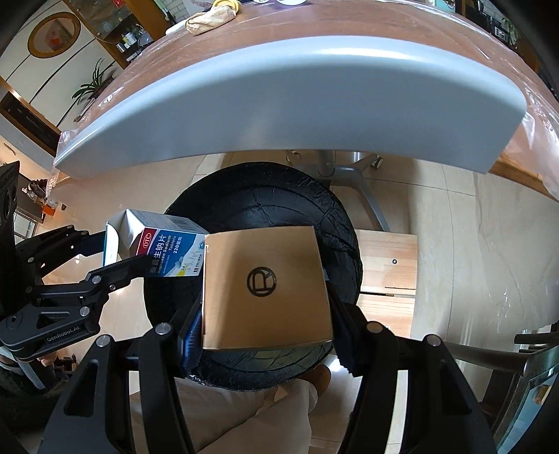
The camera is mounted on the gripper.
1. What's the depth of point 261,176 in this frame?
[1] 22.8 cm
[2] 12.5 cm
[1]
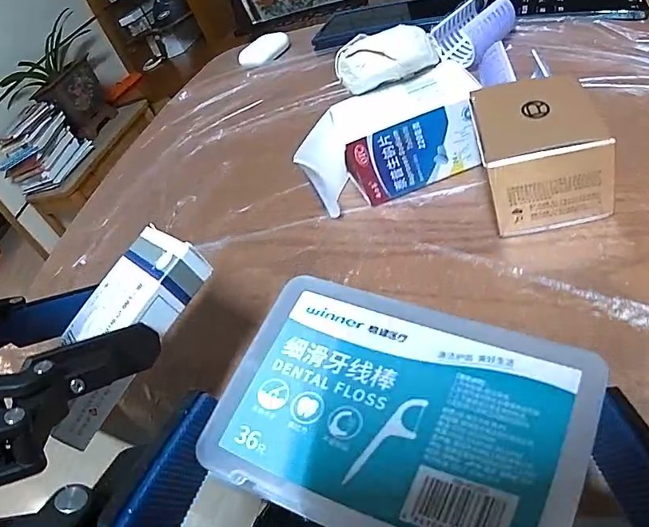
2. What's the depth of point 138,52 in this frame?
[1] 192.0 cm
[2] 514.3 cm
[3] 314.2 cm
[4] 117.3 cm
[1]
